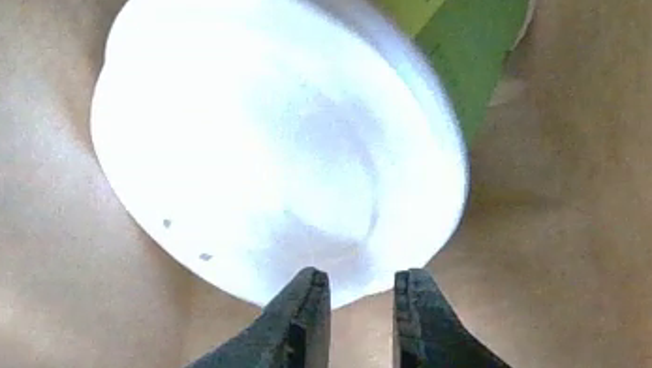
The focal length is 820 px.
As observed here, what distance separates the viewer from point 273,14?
0.151 m

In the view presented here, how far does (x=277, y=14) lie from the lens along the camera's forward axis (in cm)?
15.0

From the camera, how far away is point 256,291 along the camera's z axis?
208mm

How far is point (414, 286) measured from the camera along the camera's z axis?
0.134m

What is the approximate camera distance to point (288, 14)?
150 millimetres
